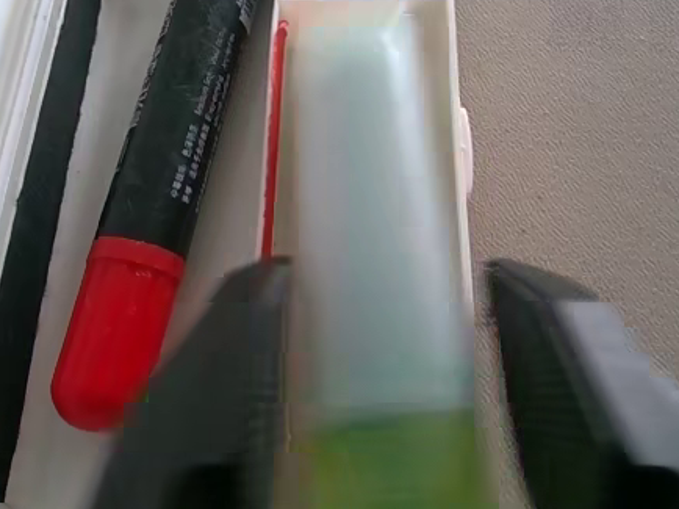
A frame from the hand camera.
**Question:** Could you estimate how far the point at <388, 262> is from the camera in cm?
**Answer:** 11.1 cm

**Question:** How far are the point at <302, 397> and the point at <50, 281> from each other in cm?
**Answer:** 6.0 cm

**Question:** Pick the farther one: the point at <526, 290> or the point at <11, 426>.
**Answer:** The point at <11, 426>

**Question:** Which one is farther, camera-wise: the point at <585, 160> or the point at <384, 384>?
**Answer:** The point at <585, 160>

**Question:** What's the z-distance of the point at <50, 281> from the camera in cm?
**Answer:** 12.7 cm

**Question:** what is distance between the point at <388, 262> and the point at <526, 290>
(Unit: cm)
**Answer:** 2.6 cm

